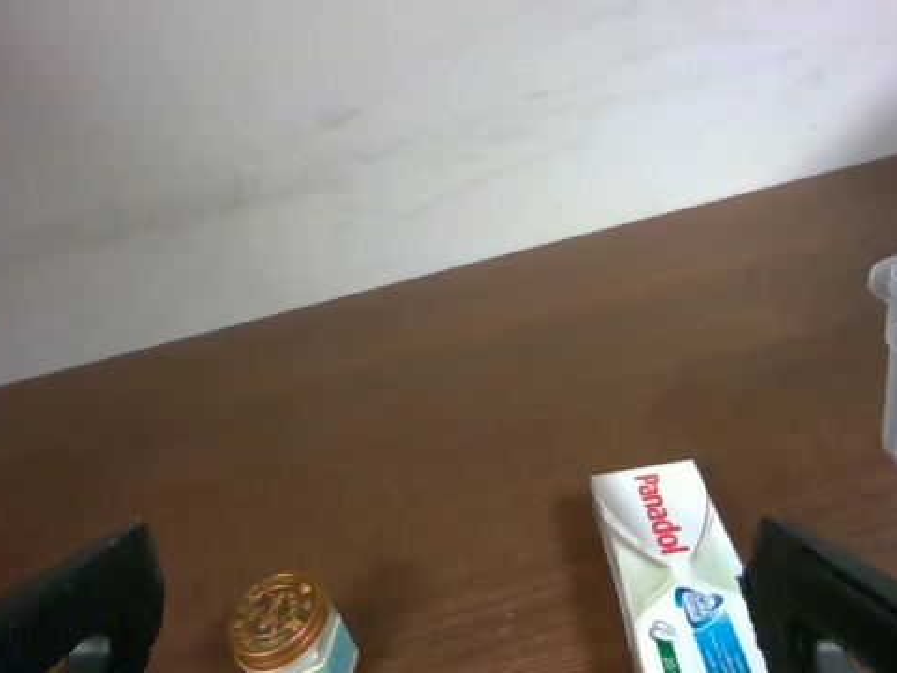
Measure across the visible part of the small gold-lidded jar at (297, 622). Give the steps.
Physical span ≈ 4.4 cm
Endpoints: (230, 622), (341, 622)
Span in pixels = 341 - 230 = 111 px
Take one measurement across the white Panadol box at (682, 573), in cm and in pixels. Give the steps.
Physical span ≈ 4.9 cm
Endpoints: (617, 590), (737, 559)
Span in pixels = √((737 - 617)² + (590 - 559)²) = 124 px
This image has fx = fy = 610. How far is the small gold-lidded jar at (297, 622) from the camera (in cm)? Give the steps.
Depth = focal length × physical span / span in pixels = 610 × 4.4 / 111 = 24.2 cm
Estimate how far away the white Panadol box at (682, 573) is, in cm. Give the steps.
Depth = focal length × physical span / span in pixels = 610 × 4.9 / 124 = 24.1 cm
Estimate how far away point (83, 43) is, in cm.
51.7
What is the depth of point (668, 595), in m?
0.23
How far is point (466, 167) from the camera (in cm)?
59.2
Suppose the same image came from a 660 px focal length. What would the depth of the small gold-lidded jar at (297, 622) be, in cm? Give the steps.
Depth = focal length × physical span / span in pixels = 660 × 4.4 / 111 = 26.2 cm
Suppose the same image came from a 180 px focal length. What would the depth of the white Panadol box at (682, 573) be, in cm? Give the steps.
Depth = focal length × physical span / span in pixels = 180 × 4.9 / 124 = 7.1 cm
